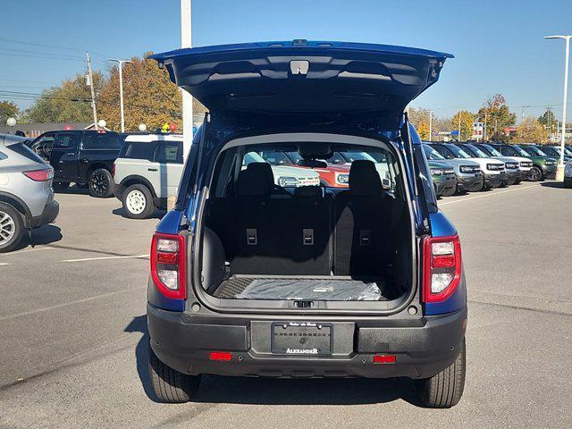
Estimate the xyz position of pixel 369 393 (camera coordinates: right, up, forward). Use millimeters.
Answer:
(564, -1210, 4355)

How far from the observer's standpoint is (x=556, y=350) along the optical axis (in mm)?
5262

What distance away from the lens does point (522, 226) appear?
13.3 metres

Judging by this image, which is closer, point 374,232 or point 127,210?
point 374,232

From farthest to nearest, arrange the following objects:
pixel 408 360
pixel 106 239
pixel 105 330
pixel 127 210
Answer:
pixel 127 210, pixel 106 239, pixel 105 330, pixel 408 360

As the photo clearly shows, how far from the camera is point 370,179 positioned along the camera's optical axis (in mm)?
4793

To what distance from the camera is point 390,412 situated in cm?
404

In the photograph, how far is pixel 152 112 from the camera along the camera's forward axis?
73.1 m

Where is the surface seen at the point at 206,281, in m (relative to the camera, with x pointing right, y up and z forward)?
(-0.52, -0.44, 4.20)

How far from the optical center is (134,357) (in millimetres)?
5047

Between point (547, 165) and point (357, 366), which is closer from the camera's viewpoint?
point (357, 366)

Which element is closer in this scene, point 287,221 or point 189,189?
point 189,189

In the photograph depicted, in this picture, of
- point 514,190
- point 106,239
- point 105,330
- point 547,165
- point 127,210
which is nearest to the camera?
point 105,330

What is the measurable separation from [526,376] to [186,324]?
2.60m

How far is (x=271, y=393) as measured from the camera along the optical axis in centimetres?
434

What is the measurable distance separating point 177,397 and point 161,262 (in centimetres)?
94

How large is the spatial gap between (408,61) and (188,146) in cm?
875

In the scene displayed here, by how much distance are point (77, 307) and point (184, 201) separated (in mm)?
3192

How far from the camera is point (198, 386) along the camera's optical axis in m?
4.32

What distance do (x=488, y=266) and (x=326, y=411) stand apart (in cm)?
549

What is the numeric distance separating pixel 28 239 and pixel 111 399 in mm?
7923

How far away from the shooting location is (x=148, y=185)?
1429 cm

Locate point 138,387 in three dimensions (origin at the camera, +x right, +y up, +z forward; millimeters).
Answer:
(-1020, -1192, 4445)
